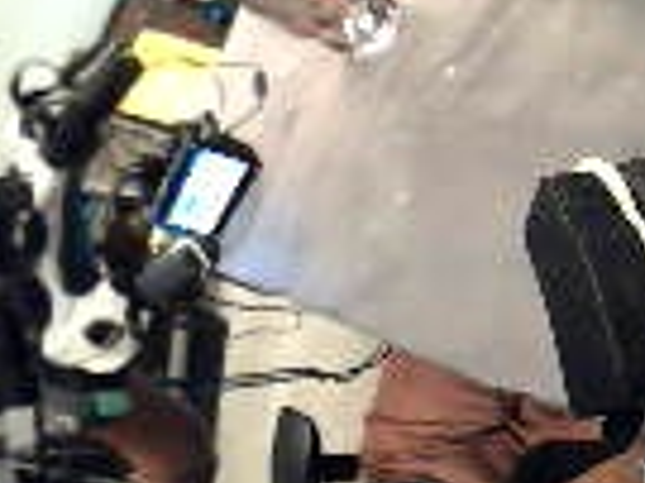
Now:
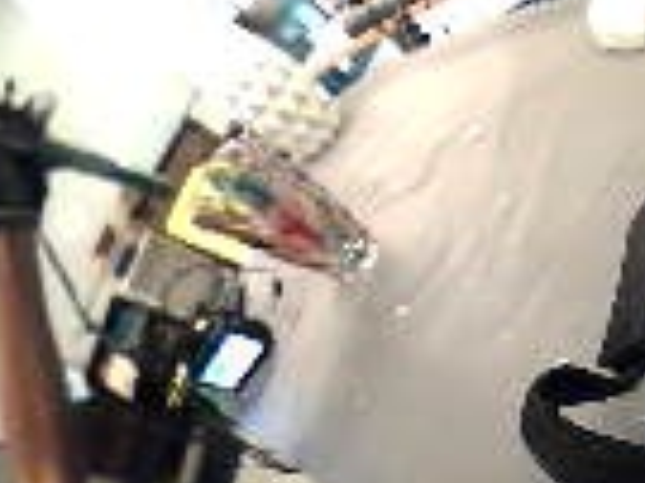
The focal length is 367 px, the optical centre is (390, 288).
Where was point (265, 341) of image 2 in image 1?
[248, 161]
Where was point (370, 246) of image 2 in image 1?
[391, 10]
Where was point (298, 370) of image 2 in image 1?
[298, 184]
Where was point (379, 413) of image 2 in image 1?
[432, 211]
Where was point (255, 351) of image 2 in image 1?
[237, 175]
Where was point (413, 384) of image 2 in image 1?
[482, 164]
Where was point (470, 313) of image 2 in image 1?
[564, 61]
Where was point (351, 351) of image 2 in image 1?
[376, 141]
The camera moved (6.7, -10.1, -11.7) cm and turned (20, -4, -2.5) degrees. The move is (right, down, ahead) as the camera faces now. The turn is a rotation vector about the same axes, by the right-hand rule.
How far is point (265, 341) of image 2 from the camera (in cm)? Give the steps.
Same point in image 1: (248, 161)
Lens distortion: too large to triangulate
Depth ~ 62.0 cm
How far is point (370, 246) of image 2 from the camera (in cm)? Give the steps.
Same point in image 1: (391, 10)
Lens distortion: too large to triangulate
Depth ~ 51.7 cm
